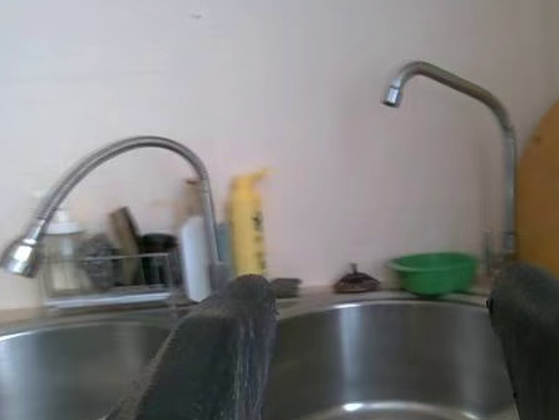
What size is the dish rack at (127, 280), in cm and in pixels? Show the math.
True size: about 22.0 cm
Opposite edges: (42, 283), (181, 279)
Apparent size = sqrt((181 - 42)^2 + (283 - 279)^2) = 139 px
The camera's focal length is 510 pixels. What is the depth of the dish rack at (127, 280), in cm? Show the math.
Depth = focal length * true size / apparent size = 510 * 22.0 / 139 = 80.7 cm
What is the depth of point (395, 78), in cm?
67.1
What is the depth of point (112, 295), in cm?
77.8
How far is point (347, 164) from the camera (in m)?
0.836
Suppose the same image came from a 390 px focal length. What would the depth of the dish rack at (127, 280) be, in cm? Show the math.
Depth = focal length * true size / apparent size = 390 * 22.0 / 139 = 61.7 cm
